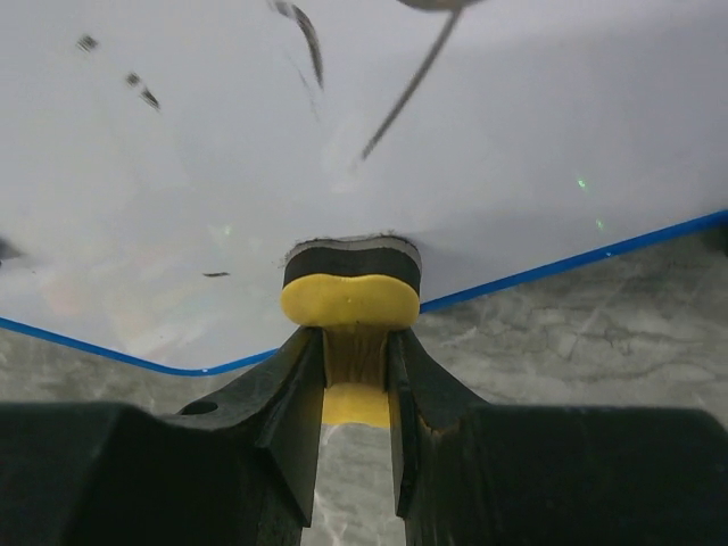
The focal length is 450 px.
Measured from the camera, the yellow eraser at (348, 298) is 11.8cm away.
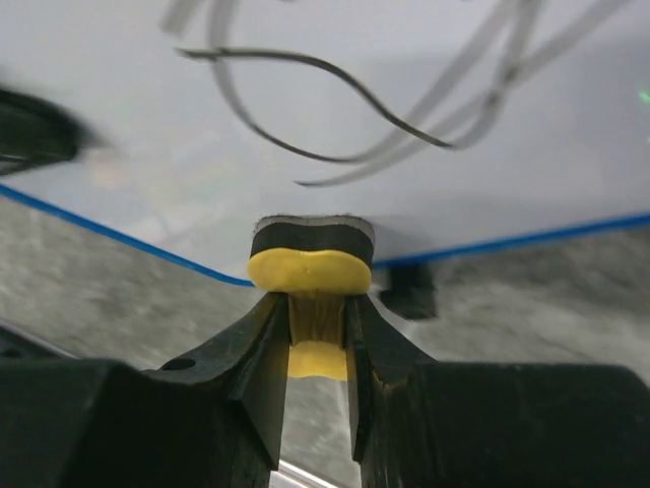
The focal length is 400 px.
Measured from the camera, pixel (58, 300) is 35.5cm away.
